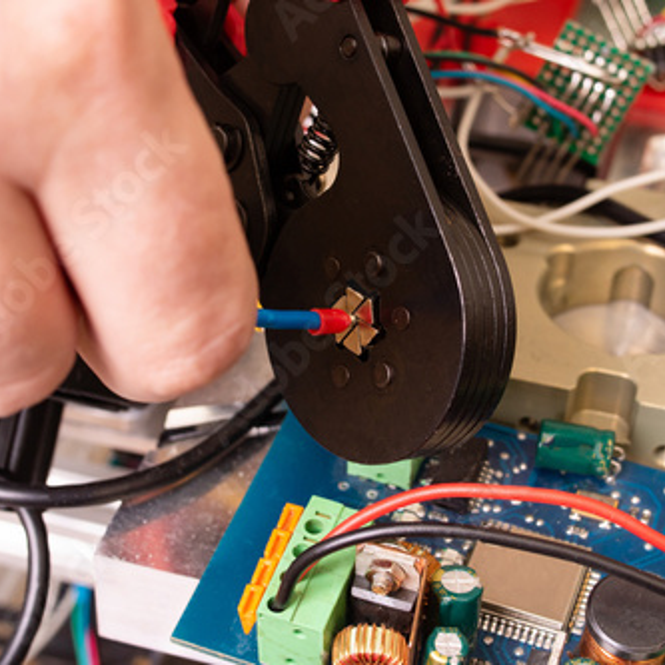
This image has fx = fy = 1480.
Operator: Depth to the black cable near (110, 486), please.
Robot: 38.2 centimetres, roughly.
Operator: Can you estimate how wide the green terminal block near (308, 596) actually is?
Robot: roughly 1.8 centimetres
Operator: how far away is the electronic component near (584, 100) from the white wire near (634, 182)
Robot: Around 4.9 centimetres.
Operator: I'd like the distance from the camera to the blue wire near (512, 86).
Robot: That's 48.4 centimetres.
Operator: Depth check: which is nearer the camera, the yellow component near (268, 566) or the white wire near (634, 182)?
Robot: Looks like the yellow component.
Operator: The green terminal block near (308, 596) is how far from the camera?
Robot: Depth: 34.7 centimetres.
